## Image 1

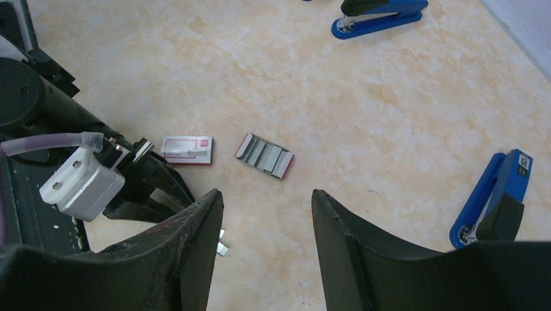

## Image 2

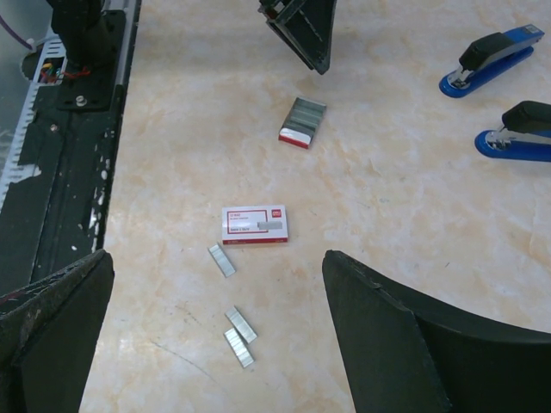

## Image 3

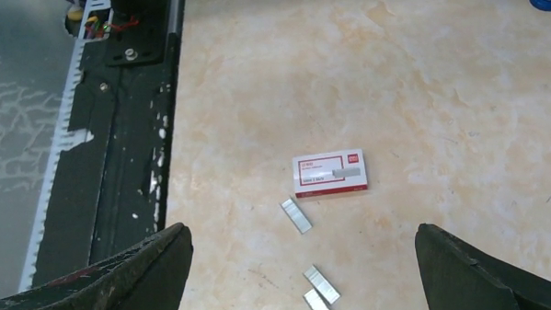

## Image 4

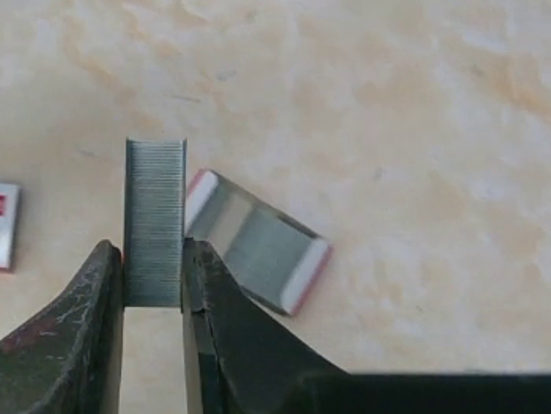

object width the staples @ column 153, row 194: 1.2 centimetres
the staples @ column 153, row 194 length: 3.4 centimetres
